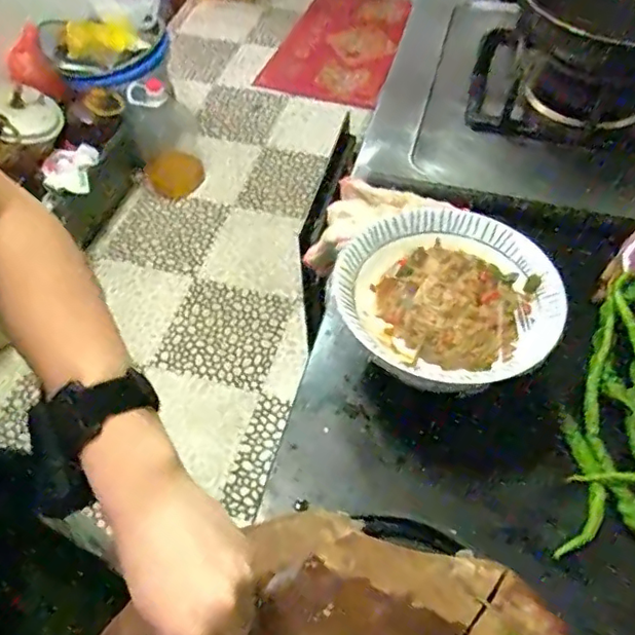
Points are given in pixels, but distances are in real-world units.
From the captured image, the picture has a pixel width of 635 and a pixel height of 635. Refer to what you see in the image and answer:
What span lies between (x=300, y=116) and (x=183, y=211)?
0.567 meters

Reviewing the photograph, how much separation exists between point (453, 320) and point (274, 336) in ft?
3.448

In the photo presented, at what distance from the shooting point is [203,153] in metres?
1.864

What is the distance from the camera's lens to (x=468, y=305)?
18.67 inches

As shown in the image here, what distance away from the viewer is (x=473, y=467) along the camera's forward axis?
49.1 centimetres

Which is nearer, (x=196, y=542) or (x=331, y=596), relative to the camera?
(x=196, y=542)

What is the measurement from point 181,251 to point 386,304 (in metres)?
1.292

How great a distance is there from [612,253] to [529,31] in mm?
357

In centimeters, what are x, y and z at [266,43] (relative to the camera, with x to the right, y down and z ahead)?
(-19.5, -104.8, 222.5)

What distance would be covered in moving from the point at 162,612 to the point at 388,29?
2.071m

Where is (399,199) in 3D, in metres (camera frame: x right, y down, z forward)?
(0.088, -0.127, 0.627)

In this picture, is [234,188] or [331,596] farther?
[234,188]

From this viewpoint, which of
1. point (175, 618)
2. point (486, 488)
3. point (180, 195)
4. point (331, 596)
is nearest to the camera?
point (175, 618)

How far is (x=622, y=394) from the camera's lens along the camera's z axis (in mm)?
501

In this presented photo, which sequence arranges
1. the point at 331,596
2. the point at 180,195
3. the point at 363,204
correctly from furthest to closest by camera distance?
the point at 180,195 > the point at 363,204 > the point at 331,596

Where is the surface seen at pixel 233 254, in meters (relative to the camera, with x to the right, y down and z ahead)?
(-0.244, -0.184, 1.696)

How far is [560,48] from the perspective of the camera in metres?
0.708

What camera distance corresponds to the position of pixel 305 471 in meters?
0.486

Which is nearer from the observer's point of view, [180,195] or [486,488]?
[486,488]

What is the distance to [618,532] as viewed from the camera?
446 mm

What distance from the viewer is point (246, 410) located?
1381 mm

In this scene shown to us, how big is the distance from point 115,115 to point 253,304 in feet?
2.153

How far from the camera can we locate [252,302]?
1.562 metres
